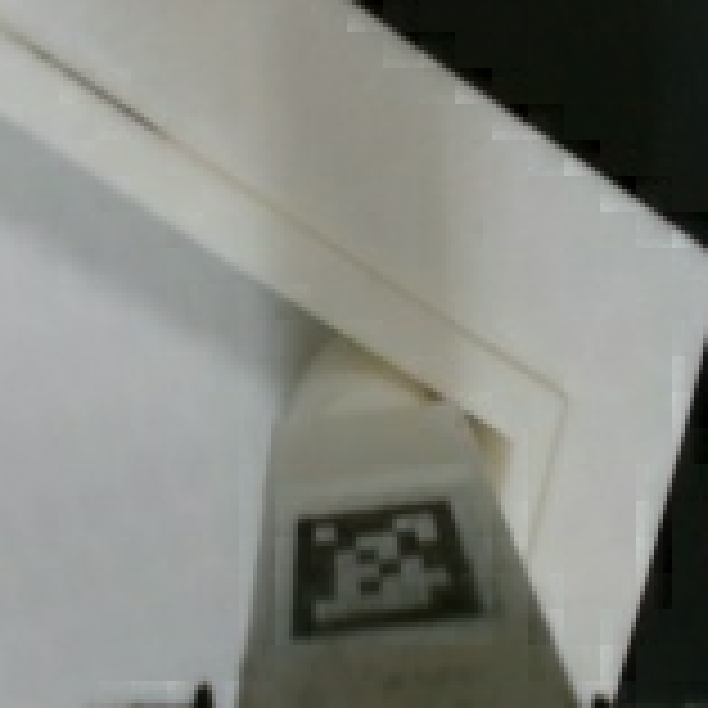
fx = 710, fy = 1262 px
Q1. If I'm looking through this camera, how far away is the spot at (344, 38)?
[1] 10.9 centimeters
[2] 7.0 centimeters
A1. 1

Q2. What's the depth of the spot at (426, 466) in this frame?
[1] 6.6 centimeters
[2] 10.1 centimeters
A2. 2

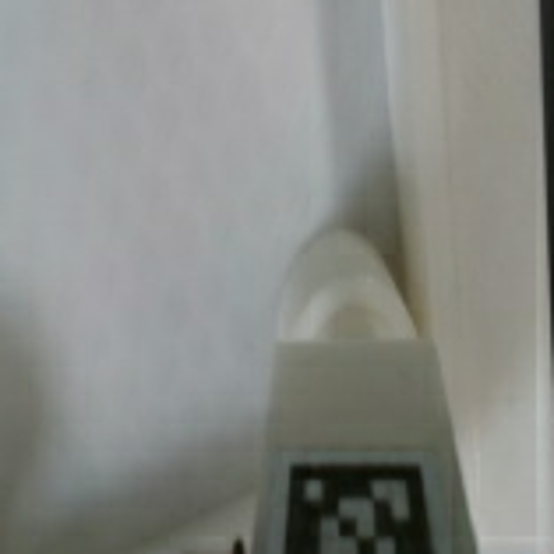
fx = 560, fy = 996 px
Q3. If I'm looking through this camera, how far away is the spot at (118, 164)?
[1] 6.9 centimeters
[2] 14.0 centimeters
[3] 3.4 centimeters
[4] 1.7 centimeters
A3. 2

Q4. What's the depth of the spot at (146, 478) in this frame?
[1] 3.6 centimeters
[2] 15.2 centimeters
[3] 7.4 centimeters
A4. 2

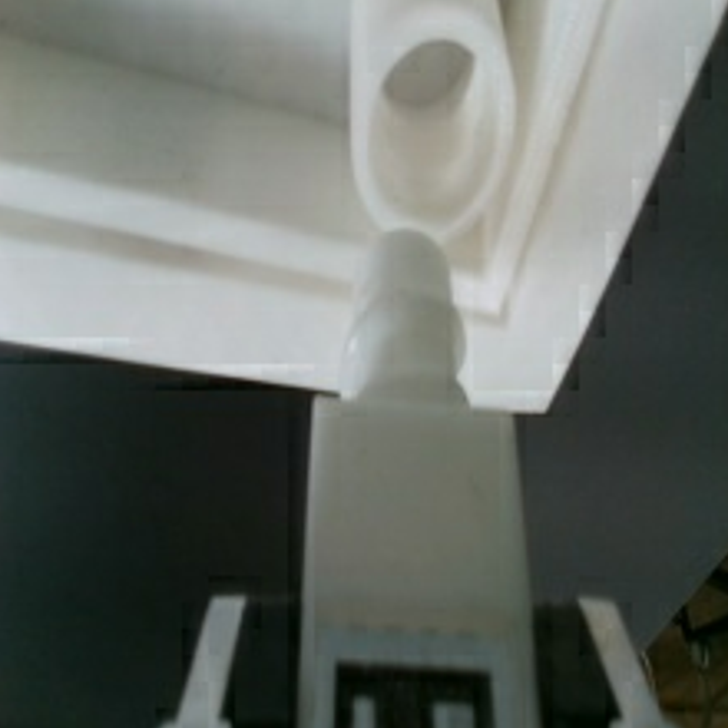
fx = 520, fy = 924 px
Q5. If I'm looking through this camera, how far away is the spot at (273, 646)?
[1] 15.4 centimeters
[2] 7.9 centimeters
A5. 2

Q6. What's the depth of the spot at (646, 580) in this frame?
[1] 25.8 centimeters
[2] 12.9 centimeters
A6. 1

